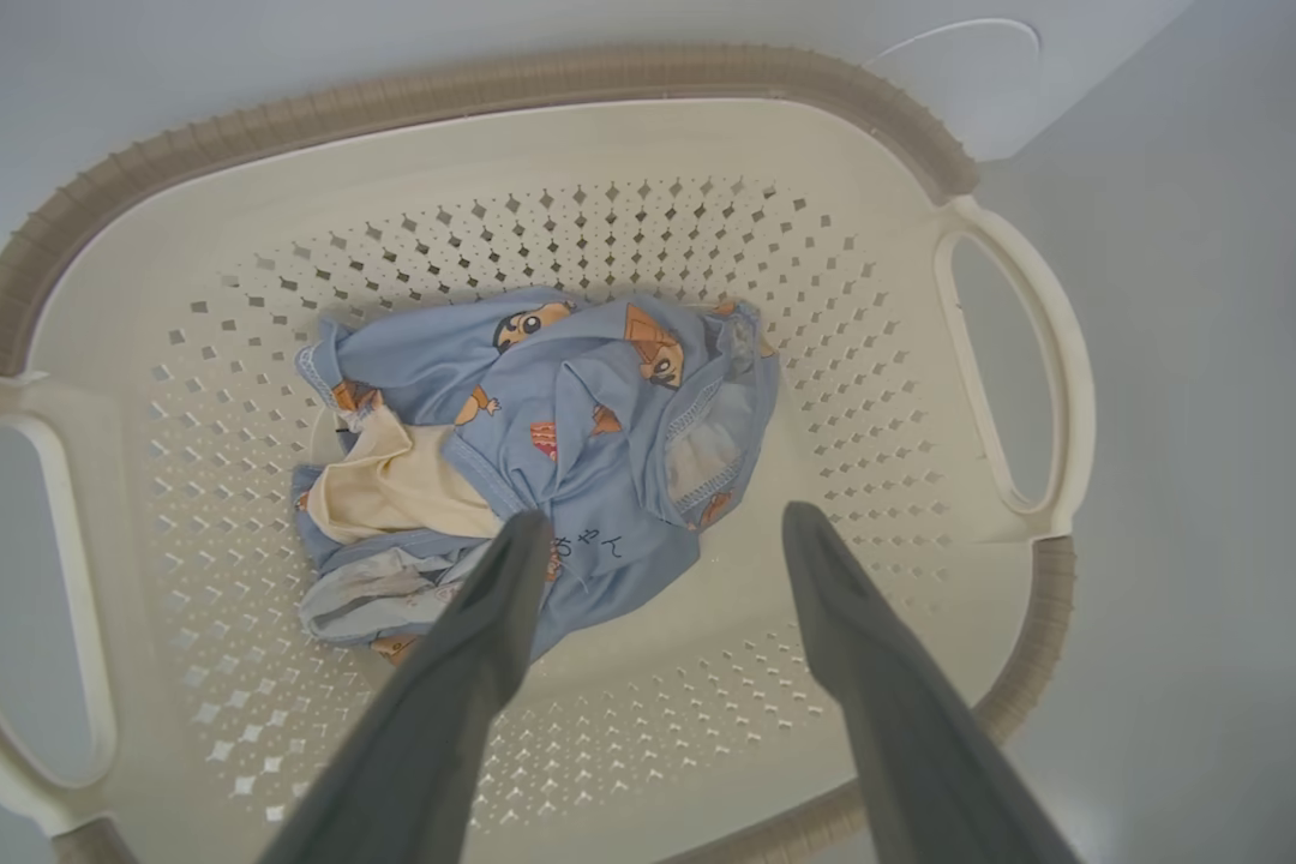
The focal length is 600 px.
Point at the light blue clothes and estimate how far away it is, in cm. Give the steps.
Location: (563, 409)
Opposite edges: (291, 480), (755, 465)
Span in pixels = √((755 − 291)² + (480 − 465)²) = 464 px
True span ≈ 19.4 cm
Distance = focal length × true span ÷ span in pixels = 600 × 19.4 ÷ 464 = 25.1 cm
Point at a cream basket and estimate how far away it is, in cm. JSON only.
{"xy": [636, 205], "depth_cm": 23.4}
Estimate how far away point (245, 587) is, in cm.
20.3
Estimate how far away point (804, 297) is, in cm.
26.3
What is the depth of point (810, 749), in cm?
18.1
